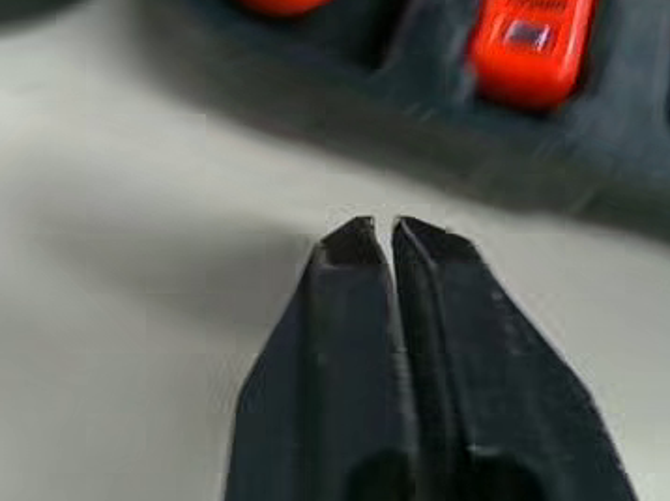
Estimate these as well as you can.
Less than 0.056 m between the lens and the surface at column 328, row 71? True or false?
false
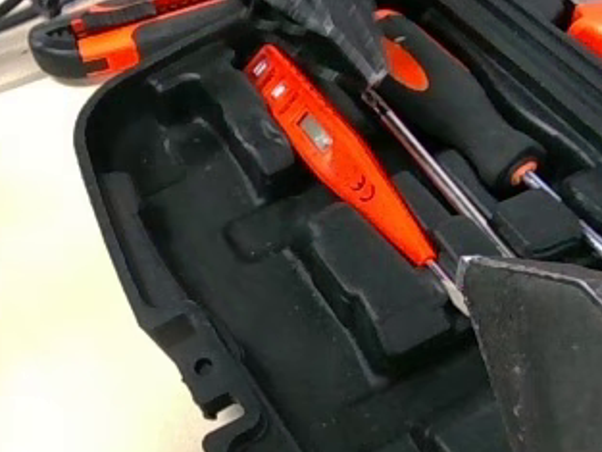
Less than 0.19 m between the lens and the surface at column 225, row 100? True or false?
false
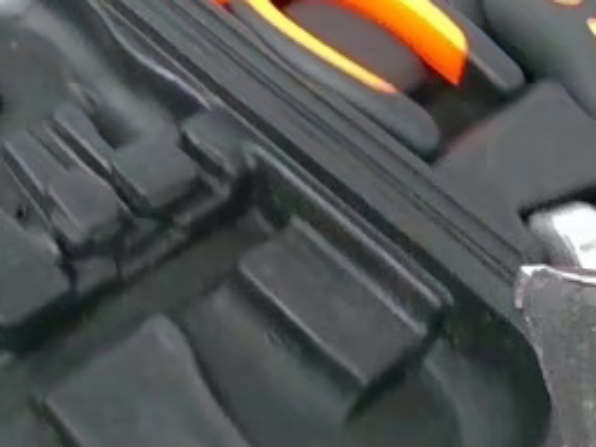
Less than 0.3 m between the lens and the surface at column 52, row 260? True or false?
true
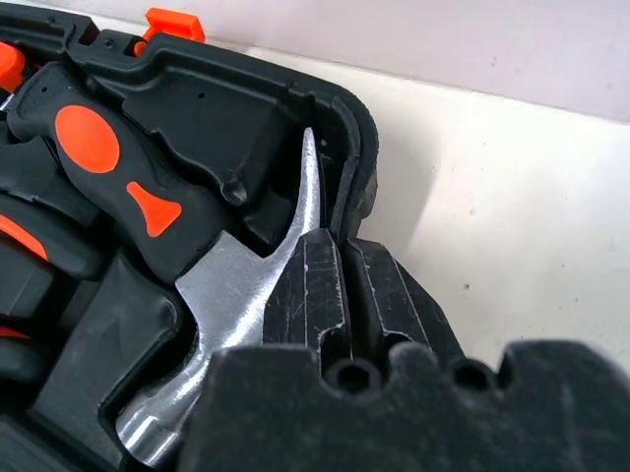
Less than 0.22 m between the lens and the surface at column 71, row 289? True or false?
true
